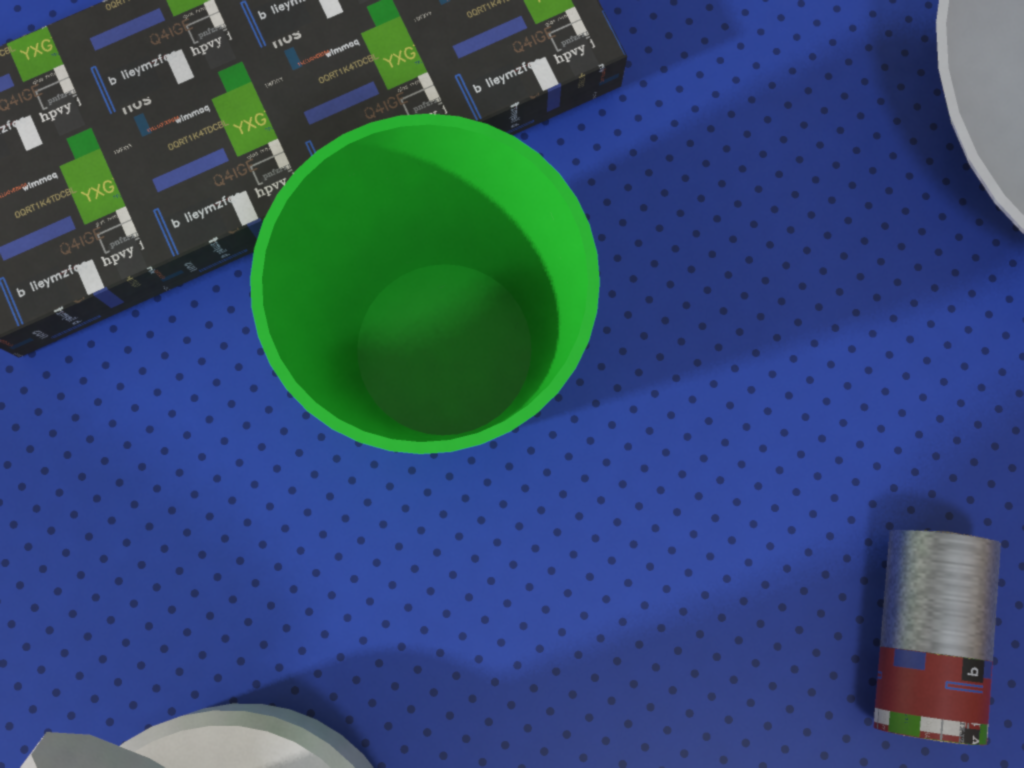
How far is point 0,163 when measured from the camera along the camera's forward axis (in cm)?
41.8

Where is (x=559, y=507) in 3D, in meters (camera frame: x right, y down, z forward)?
(0.015, 0.040, 0.426)

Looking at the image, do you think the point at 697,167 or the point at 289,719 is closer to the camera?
the point at 289,719

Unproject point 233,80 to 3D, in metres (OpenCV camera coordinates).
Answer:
(-0.090, -0.098, 0.422)

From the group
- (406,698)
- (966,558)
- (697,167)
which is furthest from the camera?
(697,167)

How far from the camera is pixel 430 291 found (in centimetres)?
43.4

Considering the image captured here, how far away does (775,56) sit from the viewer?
452mm

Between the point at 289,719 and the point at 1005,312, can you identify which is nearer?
the point at 289,719

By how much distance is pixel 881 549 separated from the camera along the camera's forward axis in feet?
1.39

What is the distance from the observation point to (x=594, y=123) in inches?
17.64

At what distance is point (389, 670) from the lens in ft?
1.37

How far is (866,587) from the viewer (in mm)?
422

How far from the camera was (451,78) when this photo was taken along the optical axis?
0.42m

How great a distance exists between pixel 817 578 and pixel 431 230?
16.6 centimetres

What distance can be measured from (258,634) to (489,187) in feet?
0.53

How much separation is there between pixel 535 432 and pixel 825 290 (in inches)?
4.26

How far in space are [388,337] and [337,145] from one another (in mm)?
99
